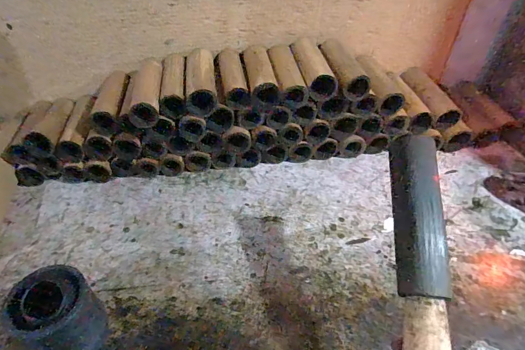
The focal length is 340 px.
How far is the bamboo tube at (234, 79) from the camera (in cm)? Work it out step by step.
Edges: (225, 49), (239, 109)
Actual size ~ 12.6 cm
Size in pixels = sqrt((239 - 225)**2 + (109 - 49)**2) = 62 px
Depth = focal length * actual size / size in pixels = 340 * 12.6 / 62 = 69.1 cm
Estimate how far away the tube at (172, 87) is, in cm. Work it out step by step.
Edges: (172, 54), (173, 120)
Actual size ~ 13.5 cm
Size in pixels = sqrt((173 - 172)**2 + (120 - 54)**2) = 66 px
Depth = focal length * actual size / size in pixels = 340 * 13.5 / 66 = 69.5 cm
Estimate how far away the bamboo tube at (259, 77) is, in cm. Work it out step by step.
Edges: (254, 46), (268, 108)
Actual size ~ 12.9 cm
Size in pixels = sqrt((268 - 254)**2 + (108 - 46)**2) = 64 px
Depth = focal length * actual size / size in pixels = 340 * 12.9 / 64 = 68.5 cm
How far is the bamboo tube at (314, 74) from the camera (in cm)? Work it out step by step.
Edges: (303, 39), (328, 99)
Actual size ~ 13.6 cm
Size in pixels = sqrt((328 - 303)**2 + (99 - 39)**2) = 65 px
Depth = focal length * actual size / size in pixels = 340 * 13.6 / 65 = 71.1 cm
